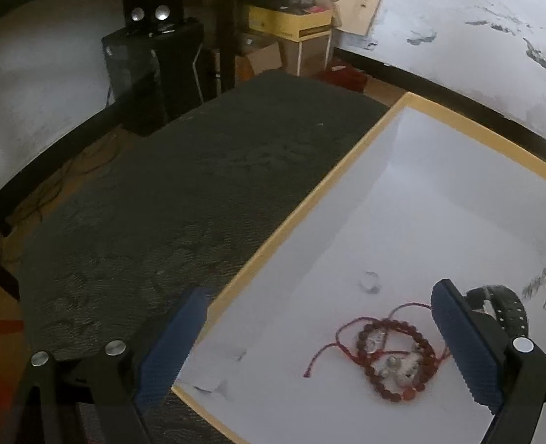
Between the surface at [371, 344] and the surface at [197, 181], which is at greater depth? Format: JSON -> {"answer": "surface at [197, 181]"}
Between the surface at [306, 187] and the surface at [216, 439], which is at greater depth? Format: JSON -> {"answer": "surface at [306, 187]"}
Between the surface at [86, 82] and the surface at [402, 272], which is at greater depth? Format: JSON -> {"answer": "surface at [86, 82]"}
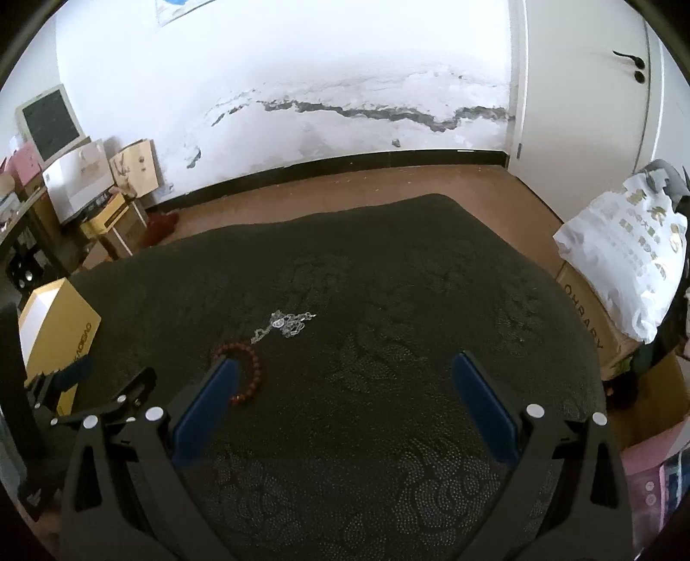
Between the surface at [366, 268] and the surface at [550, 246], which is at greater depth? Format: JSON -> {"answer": "surface at [550, 246]"}
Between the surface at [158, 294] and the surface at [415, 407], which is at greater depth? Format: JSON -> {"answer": "surface at [158, 294]"}
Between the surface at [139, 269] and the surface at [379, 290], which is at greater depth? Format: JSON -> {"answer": "surface at [139, 269]"}
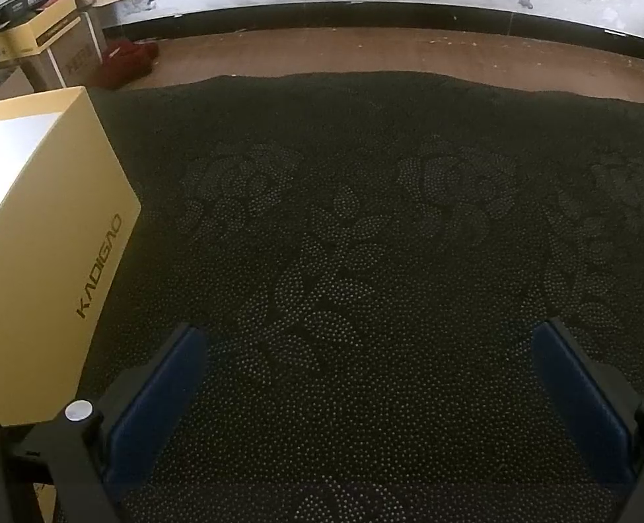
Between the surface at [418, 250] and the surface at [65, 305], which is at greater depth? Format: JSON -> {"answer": "surface at [418, 250]"}
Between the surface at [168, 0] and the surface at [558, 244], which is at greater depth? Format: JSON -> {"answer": "surface at [168, 0]"}
